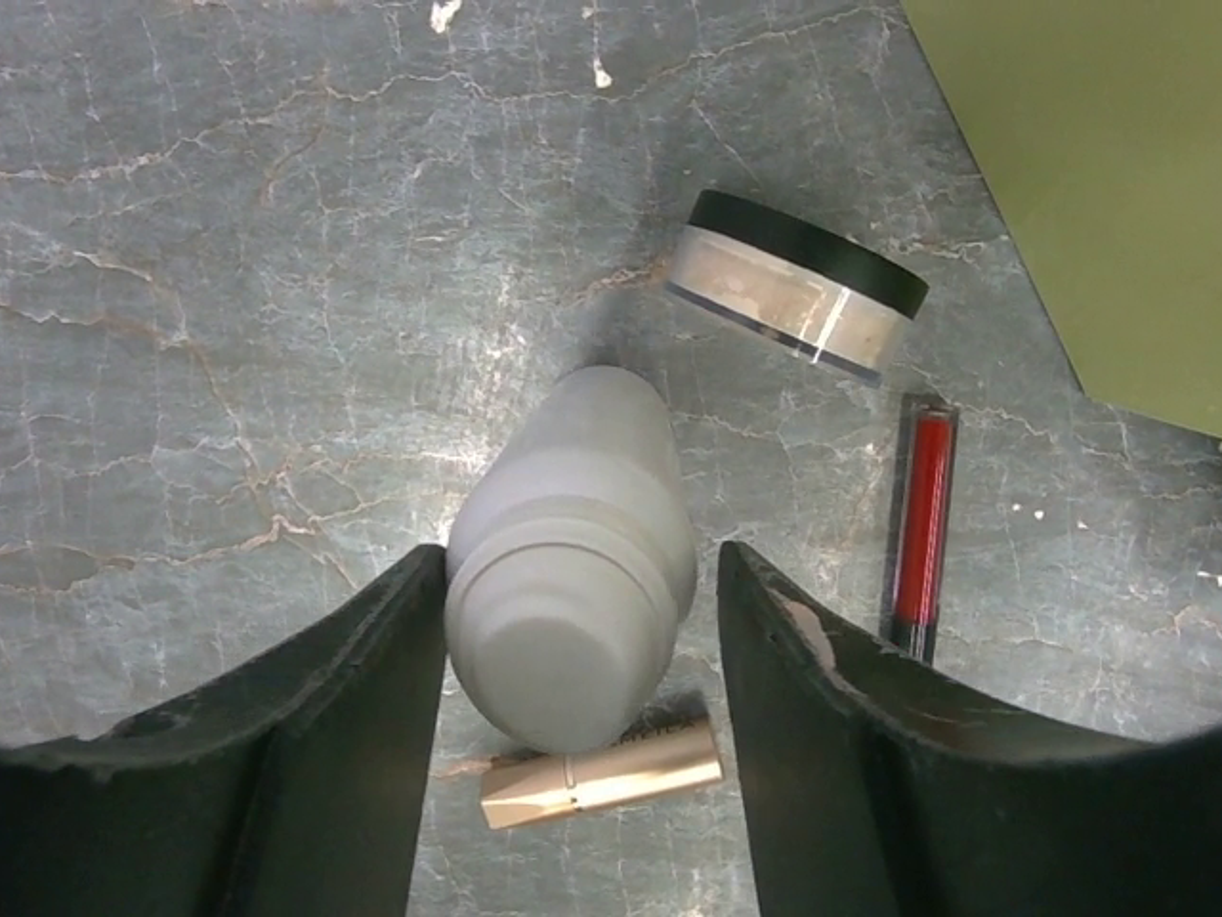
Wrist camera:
In image pixel coordinates, with x growing rightward, does the round tan compact have a smaller x value than the rose-gold tube?
Answer:
No
Reading this image like a line of Arabic text, which would you reach first, the white bottle near column 573, row 574 or the round tan compact?
Answer:
The round tan compact
Suppose the lens is sharp at the distance of the round tan compact. Is the white bottle near column 573, row 574 blurry from being behind the focus or in front of the focus?
Answer:
In front of the focus
